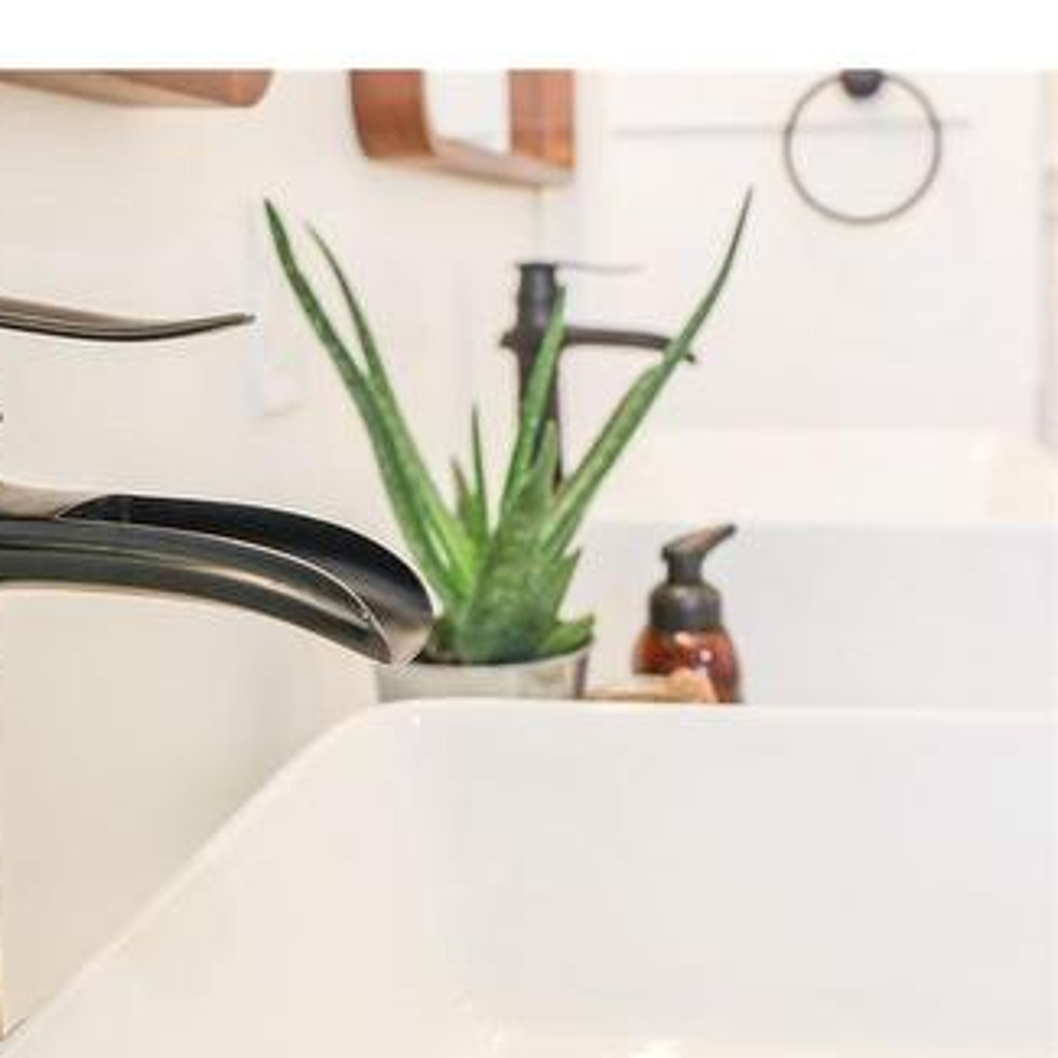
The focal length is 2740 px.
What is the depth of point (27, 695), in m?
1.395
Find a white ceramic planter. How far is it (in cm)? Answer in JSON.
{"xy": [486, 678], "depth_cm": 159.0}
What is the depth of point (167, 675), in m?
1.544
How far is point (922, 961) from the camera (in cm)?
143.3
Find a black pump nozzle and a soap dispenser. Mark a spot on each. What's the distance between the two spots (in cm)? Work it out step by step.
Black pump nozzle: pixel (688, 584), depth ≈ 172.6 cm
Soap dispenser: pixel (691, 620), depth ≈ 171.9 cm
Gap in the image plane ≈ 2.3 cm
Depth gap = 172.6 - 171.9 = 0.7 cm
Total distance = sqrt(gap in the image plane^2 + depth gap^2) = sqrt(2.3^2 + 0.7^2) = 2.4 cm
